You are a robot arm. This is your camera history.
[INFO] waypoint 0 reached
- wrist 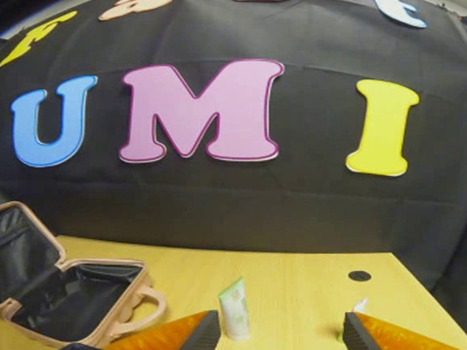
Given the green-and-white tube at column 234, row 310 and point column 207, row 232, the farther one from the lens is point column 207, row 232.
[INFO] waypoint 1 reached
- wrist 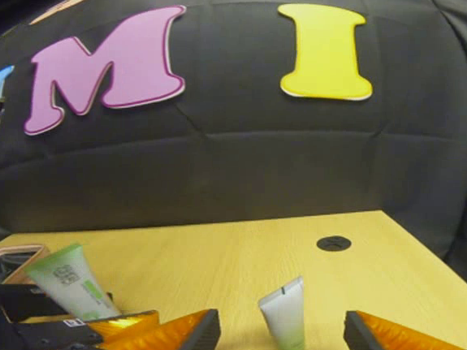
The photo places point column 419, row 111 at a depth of 375 mm.
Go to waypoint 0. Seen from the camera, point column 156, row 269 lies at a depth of 548 mm.
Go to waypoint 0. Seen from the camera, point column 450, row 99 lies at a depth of 418 mm.
